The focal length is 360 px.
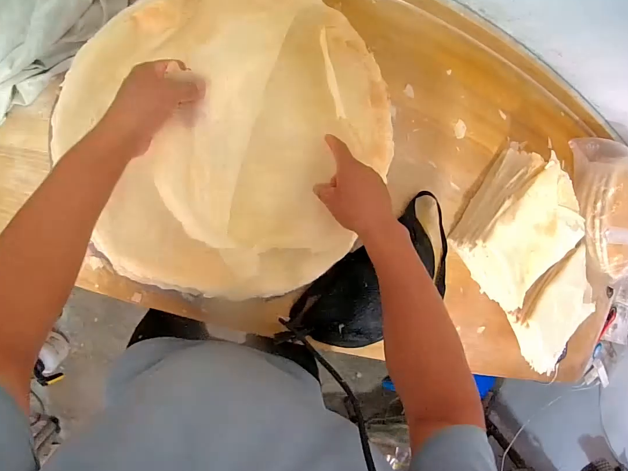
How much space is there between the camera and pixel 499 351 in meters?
0.769

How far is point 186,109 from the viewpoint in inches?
14.22

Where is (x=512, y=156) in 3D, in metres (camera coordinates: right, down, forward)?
(0.421, -0.164, 0.650)

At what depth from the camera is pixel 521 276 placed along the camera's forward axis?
0.601m

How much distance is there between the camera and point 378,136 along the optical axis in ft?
1.724

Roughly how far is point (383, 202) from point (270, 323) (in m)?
0.315

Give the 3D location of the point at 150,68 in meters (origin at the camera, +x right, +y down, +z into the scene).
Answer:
(-0.161, -0.176, 0.312)

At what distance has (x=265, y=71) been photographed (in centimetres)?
49.0

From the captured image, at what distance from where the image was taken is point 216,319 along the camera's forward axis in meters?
0.617

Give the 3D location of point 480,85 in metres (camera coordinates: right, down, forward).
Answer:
(0.367, -0.314, 0.656)

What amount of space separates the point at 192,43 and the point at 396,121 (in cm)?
37.7

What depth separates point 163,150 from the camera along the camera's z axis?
0.361 m

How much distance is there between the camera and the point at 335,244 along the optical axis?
0.535 meters

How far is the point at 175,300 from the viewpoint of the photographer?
58.9 cm

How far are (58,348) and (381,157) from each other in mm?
1341

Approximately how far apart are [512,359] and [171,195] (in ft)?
2.872

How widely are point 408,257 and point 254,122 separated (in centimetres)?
29.0

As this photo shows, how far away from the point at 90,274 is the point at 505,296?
2.569 ft
